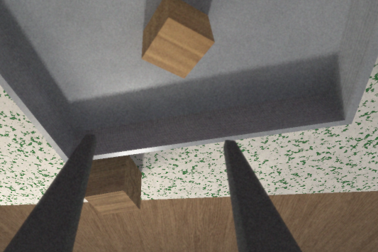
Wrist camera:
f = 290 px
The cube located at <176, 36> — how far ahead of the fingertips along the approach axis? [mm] 54 millimeters
